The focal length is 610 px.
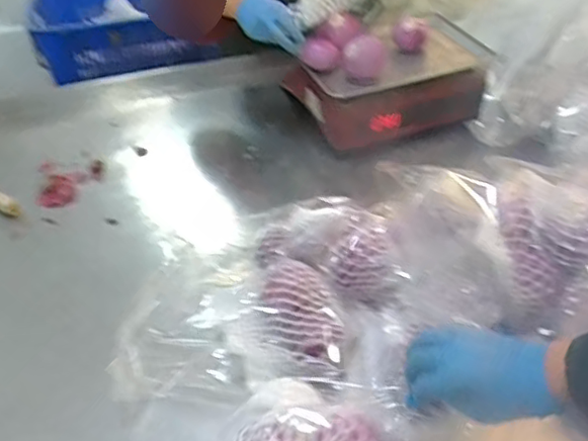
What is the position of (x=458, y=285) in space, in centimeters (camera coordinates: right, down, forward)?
(17.9, 7.1, 65.3)

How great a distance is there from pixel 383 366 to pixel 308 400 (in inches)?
3.66

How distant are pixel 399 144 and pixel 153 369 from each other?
60.3cm

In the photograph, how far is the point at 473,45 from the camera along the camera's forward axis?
3.757 feet

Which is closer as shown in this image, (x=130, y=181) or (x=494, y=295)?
(x=494, y=295)

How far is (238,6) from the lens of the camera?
42.18 inches

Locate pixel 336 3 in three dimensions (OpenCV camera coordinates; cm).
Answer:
(7.9, -40.1, 111.5)

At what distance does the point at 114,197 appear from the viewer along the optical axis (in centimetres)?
102.7

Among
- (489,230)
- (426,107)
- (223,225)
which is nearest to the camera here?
(489,230)

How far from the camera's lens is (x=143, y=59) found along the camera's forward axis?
164.4cm

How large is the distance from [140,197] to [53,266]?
176 millimetres

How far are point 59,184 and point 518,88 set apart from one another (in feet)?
2.618

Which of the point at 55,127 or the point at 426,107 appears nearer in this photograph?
the point at 426,107

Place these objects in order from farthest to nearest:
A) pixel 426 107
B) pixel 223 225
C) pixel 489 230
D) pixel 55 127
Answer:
pixel 55 127 > pixel 426 107 > pixel 223 225 > pixel 489 230

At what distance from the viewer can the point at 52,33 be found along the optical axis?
1.575 metres

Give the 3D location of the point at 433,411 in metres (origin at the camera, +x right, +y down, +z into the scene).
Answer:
(0.144, 0.197, 0.622)

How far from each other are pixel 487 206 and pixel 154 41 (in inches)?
48.26

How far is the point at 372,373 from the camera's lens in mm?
644

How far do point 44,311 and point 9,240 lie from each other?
0.584 ft

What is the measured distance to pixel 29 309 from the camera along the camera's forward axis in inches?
33.72

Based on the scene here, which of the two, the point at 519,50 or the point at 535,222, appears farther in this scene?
the point at 519,50

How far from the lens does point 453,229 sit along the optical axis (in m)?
0.649

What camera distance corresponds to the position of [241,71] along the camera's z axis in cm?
134.4
